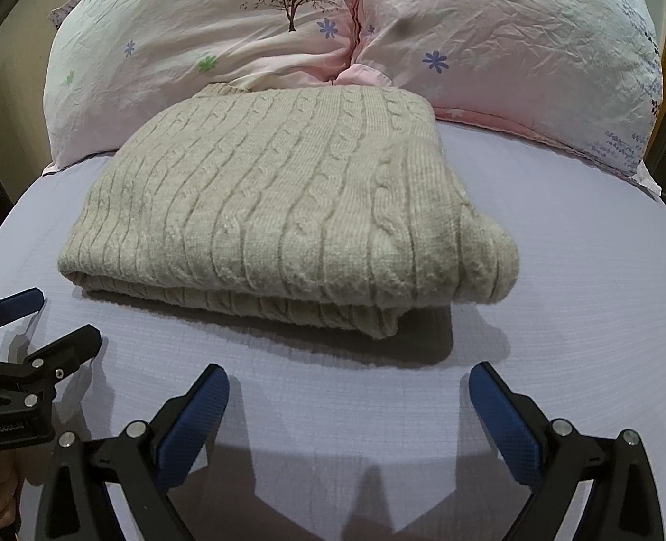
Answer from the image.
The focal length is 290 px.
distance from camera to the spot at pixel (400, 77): 26.2 cm.
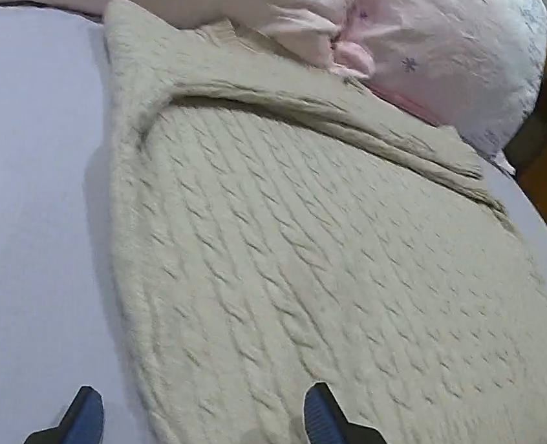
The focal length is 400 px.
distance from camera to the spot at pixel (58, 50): 25.1 cm.
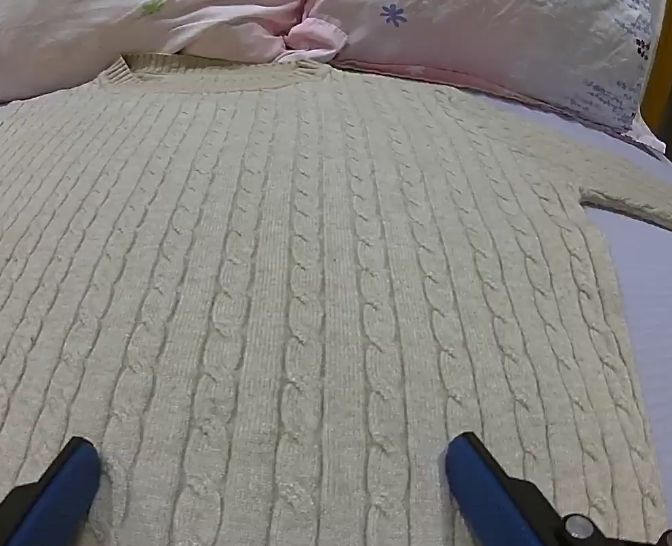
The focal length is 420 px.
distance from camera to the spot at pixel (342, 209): 20.8 cm.
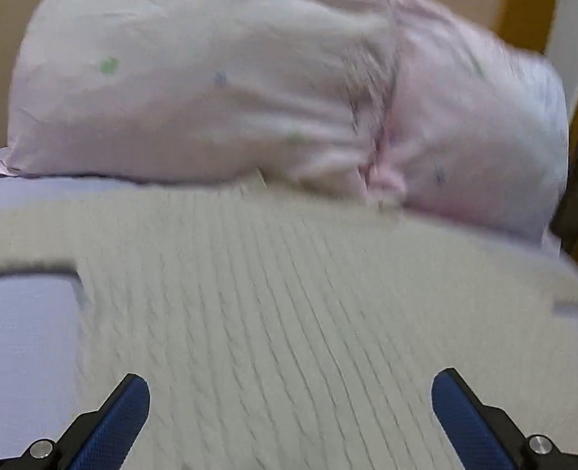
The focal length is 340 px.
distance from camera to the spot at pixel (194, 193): 37.0 cm.
